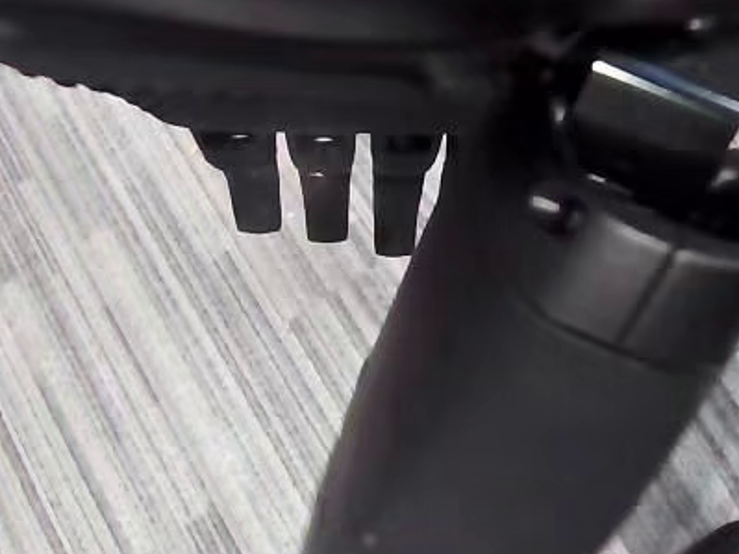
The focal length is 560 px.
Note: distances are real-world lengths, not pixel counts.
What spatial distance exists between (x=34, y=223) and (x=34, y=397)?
0.203m

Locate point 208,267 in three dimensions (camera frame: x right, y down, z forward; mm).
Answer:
(-187, -12, 661)

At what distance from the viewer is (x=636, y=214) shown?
0.063m

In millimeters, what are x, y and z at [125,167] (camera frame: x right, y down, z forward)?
(-293, -132, 682)

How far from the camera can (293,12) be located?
5.0 centimetres

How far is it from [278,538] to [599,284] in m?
0.617

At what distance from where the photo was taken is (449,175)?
8.1 centimetres

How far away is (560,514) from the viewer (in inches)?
3.92

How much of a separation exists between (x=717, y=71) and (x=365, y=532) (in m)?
0.106

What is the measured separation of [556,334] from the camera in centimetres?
7.1

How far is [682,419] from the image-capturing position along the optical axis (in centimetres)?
8.2

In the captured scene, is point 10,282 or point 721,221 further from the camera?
point 10,282

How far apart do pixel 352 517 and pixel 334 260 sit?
0.529 m

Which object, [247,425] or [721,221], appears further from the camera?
[247,425]

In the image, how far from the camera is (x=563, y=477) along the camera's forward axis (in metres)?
0.094

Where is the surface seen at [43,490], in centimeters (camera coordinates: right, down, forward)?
(-35.5, 23.2, 63.8)

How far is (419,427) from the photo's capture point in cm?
10.2

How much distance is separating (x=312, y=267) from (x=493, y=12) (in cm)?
59.9

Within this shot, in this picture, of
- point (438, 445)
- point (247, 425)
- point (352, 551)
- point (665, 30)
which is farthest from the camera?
point (247, 425)

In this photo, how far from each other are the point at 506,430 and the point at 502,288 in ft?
0.096

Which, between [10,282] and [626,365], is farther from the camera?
[10,282]

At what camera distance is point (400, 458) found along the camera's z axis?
10.7 cm

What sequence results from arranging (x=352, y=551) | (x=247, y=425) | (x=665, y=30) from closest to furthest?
(x=665, y=30) → (x=352, y=551) → (x=247, y=425)
